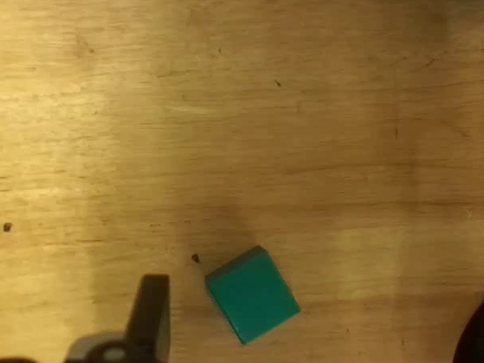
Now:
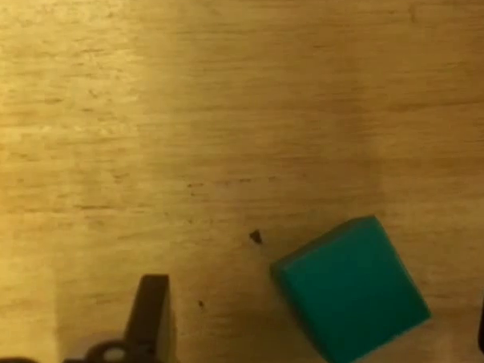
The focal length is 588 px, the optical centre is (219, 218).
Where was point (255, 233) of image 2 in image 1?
[194, 256]
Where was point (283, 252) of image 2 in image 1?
[213, 268]
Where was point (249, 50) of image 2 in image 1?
[189, 134]
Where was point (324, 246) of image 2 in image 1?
[234, 270]
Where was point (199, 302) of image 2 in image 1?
hidden
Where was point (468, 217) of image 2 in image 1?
[333, 242]
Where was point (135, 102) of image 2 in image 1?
[114, 171]
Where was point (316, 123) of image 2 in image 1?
[234, 183]
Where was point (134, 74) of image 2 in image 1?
[112, 152]
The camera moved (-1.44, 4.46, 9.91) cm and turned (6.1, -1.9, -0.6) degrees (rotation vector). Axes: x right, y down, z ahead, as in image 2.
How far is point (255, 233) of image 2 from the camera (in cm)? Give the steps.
Match in image 1: (194, 256)
Lens distortion: small
With the camera's turn undone = (194, 256) rotated by (-6.1, 1.9, 0.6) degrees = (213, 319)
Parallax in y = 319 − 233 = 86 px
Pixels from centre = 319 − 218 = 101 px
Depth = (focal length × move down − pixels from centre × move ahead) ÷ parallax = (588 × 4.46 − 101 × 9.91) ÷ 86 = (2622.48 − 1000.91) ÷ 86 = 1621.57 ÷ 86 = 18.9 cm
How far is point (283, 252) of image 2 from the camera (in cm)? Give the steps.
Match in image 1: (213, 268)
Lens distortion: small
With the camera's turn undone = (213, 268) rotated by (-6.1, 1.9, 0.6) degrees = (232, 332)
Parallax in y = 332 − 252 = 80 px
Pixels from centre = 332 − 218 = 114 px
Depth = (focal length × move down − pixels from centre × move ahead) ÷ parallax = (588 × 4.46 − 114 × 9.91) ÷ 80 = (2622.48 − 1129.74) ÷ 80 = 1492.74 ÷ 80 = 18.7 cm
